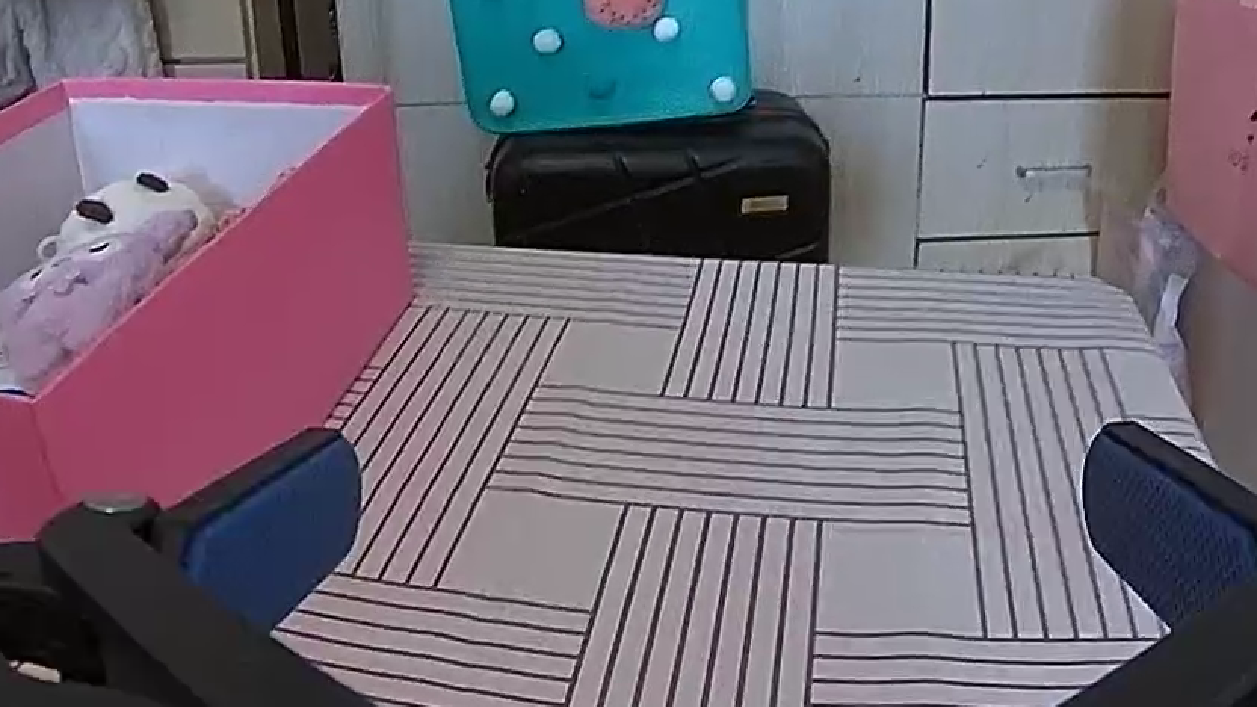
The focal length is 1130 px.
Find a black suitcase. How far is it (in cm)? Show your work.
Position in the image: (660, 180)
Edge pixels: (485, 169), (831, 178)
Apparent size = sqrt((831 - 485)^2 + (178 - 169)^2) = 346 px
Real size: about 35.2 cm
Distance from the camera = focal length * real size / apparent size = 1130 * 35.2 / 346 = 115.0 cm
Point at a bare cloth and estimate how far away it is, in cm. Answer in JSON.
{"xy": [736, 467], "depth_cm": 42.5}
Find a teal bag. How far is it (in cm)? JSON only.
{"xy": [608, 14], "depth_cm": 110.0}
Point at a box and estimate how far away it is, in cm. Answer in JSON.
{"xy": [222, 346], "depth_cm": 35.1}
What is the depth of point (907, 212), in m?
1.406
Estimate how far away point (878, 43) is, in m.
1.324
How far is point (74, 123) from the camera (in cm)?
53.5
